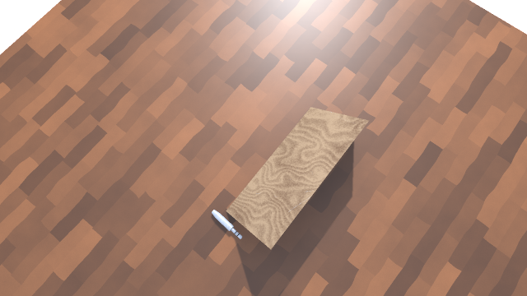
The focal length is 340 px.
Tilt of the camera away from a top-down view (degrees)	15
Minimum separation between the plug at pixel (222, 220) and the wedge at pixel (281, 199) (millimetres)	6
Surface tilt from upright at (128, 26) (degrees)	90
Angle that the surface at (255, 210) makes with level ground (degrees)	44
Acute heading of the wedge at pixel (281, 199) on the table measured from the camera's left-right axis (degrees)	51
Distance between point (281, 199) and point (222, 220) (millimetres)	69
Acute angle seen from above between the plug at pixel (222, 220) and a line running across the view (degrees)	42
